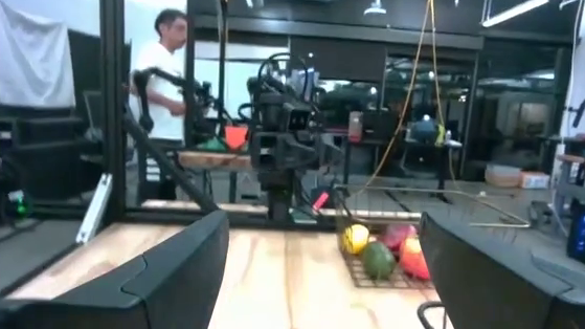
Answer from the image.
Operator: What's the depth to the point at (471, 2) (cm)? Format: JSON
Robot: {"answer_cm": 387.9}
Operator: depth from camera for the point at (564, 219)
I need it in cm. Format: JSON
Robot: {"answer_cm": 318.9}
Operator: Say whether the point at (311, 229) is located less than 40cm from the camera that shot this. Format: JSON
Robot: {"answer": false}
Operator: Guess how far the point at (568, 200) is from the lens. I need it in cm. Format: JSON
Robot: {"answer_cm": 311.2}
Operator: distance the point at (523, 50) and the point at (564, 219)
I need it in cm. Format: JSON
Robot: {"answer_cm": 206.4}
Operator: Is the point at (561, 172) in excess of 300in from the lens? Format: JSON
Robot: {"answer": false}
